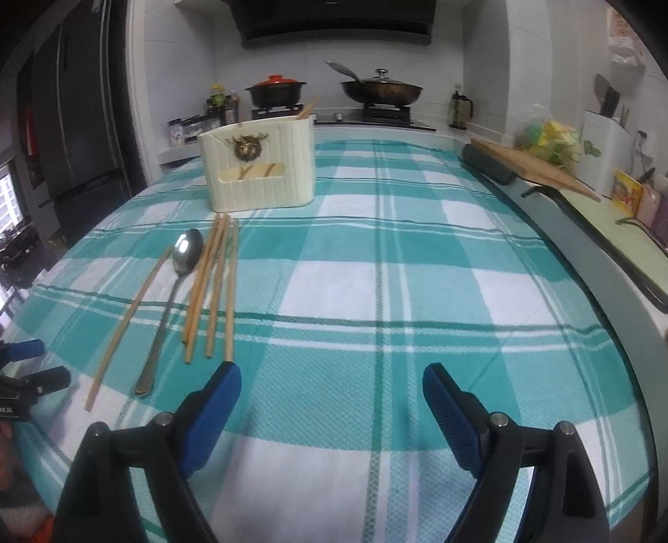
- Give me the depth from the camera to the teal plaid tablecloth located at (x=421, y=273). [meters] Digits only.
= 0.237
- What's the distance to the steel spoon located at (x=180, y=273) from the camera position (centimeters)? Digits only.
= 24.1
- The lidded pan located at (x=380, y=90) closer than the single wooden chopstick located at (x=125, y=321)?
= no
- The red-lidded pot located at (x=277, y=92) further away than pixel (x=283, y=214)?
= yes
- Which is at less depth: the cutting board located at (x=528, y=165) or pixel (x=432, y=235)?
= pixel (x=432, y=235)
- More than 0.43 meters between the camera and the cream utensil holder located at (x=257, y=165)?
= no
